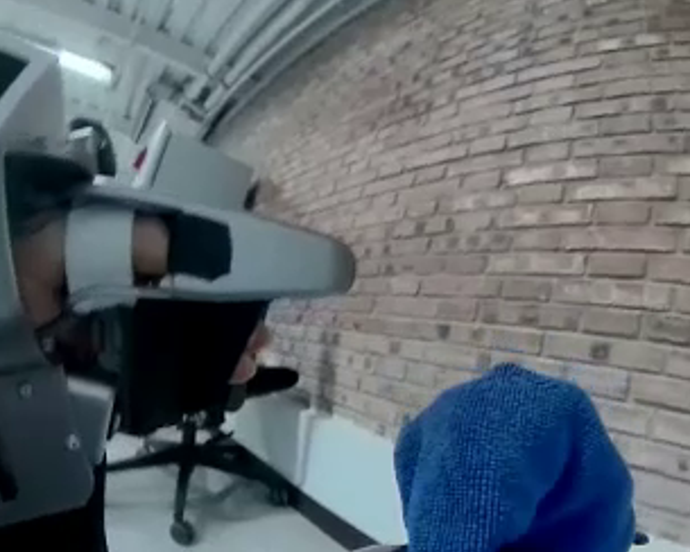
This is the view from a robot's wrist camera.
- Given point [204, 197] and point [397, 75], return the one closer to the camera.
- Point [397, 75].
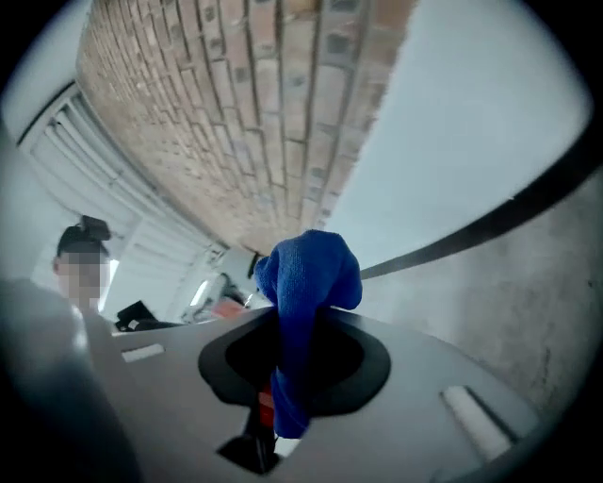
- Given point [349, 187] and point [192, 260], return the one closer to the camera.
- Point [349, 187].
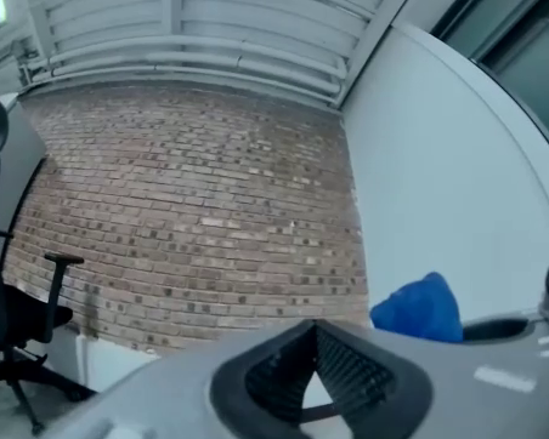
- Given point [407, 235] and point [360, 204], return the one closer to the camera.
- Point [407, 235].
